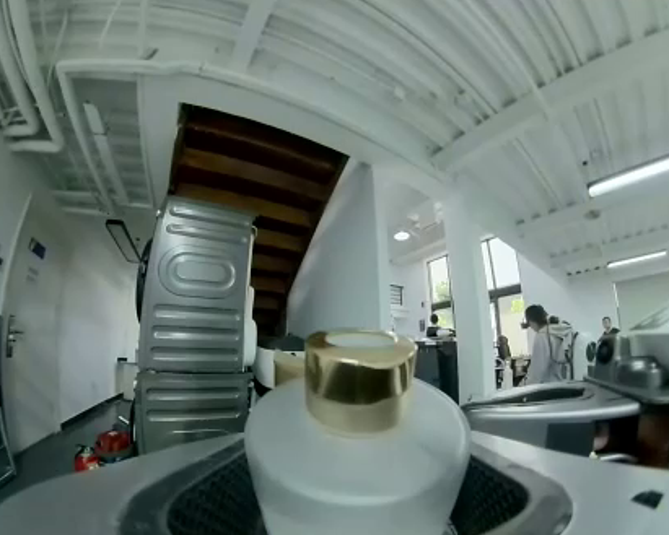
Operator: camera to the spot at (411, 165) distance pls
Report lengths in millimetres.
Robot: 1828 mm
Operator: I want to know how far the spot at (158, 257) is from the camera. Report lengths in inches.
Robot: 39.1 in
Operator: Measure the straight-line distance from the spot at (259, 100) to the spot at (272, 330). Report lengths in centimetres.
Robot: 237.1 cm
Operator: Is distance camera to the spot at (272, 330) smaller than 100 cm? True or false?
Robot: False
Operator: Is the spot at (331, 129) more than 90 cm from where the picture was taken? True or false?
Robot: True
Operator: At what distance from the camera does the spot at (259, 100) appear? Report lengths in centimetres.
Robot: 133.6 cm
